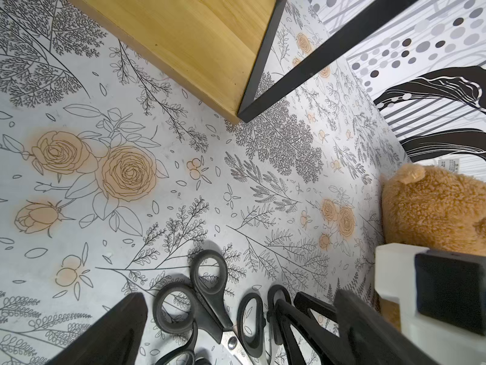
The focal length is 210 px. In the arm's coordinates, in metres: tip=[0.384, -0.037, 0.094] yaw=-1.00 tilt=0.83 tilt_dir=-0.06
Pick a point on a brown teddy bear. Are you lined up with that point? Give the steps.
Brown teddy bear: at (444, 210)
Where the gripper would land if lowered straight down: (178, 267)
Offset right in the image: about 0.321 m
Offset up in the image: about 0.047 m
Image right, in the arm's axes = (cos(yaw), sin(yaw)) = (cos(-1.00), sin(-1.00)) = (0.540, -0.841)
Image up, in the arm's axes = (-sin(yaw), cos(yaw)) = (0.841, 0.540)
Move = offset right * image right + offset up * image up = 0.321 * (0.540, -0.841) + 0.047 * (0.841, 0.540) = (0.213, -0.245) m
Target = tip + move = (0.384, -0.037) + (0.213, -0.245) = (0.597, -0.282) m
Length of the move = sqrt(0.213^2 + (-0.245)^2) = 0.325 m
Lined up (within 0.02 m)? 0.325 >= 0.02, so no
